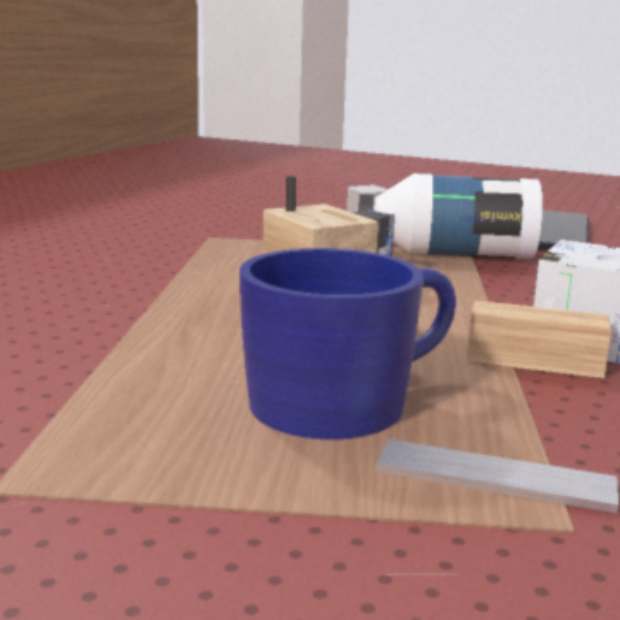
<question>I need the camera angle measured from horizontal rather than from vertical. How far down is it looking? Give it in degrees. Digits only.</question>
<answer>18</answer>
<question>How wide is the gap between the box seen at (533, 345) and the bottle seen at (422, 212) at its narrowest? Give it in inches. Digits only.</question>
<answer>7.7</answer>
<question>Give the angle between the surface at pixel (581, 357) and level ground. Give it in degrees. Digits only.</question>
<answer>90</answer>
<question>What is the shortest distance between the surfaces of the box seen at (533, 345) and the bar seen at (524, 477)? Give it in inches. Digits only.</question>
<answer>4.7</answer>
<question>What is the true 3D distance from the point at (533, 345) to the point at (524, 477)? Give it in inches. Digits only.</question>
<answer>5.3</answer>
